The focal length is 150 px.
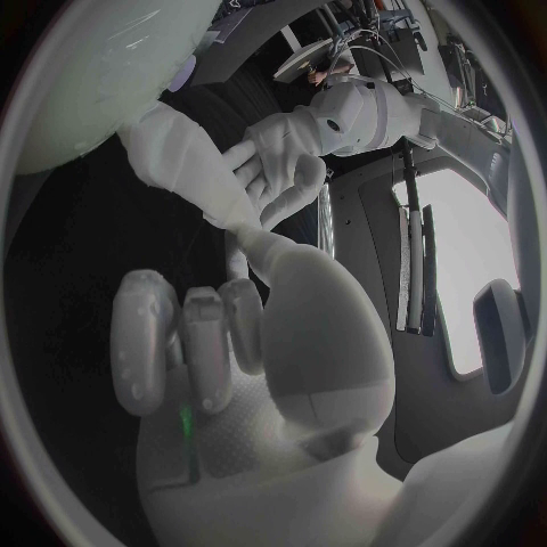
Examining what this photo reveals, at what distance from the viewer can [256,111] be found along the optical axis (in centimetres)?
131.4

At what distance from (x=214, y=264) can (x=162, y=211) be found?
0.975 feet

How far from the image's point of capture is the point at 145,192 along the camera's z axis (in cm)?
42.1

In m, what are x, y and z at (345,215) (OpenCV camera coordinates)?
(1.196, -0.720, 2.152)

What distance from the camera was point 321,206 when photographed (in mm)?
2589

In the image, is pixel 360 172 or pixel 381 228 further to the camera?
pixel 360 172

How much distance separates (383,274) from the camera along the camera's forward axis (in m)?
1.418

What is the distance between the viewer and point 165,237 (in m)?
0.491

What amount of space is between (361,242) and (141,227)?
2.155 meters

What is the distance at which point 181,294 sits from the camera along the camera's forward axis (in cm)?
52.4

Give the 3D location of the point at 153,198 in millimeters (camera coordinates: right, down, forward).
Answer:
(-432, -223, 448)

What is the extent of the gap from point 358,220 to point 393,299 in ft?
3.599

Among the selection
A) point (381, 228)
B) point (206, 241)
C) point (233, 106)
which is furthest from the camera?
point (381, 228)

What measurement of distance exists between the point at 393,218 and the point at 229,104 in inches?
83.28

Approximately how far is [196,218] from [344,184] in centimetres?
280.4

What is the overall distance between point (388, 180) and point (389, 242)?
102.3cm

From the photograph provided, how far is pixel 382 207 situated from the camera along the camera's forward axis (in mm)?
1739

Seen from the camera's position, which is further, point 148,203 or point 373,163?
point 373,163

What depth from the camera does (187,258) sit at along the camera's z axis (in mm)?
564

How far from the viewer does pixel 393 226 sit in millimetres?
1523

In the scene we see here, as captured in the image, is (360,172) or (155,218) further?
(360,172)

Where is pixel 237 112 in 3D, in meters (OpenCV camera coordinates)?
(-0.268, -1.096, 1.009)

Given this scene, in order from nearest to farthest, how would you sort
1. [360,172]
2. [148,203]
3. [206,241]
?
[148,203] < [206,241] < [360,172]
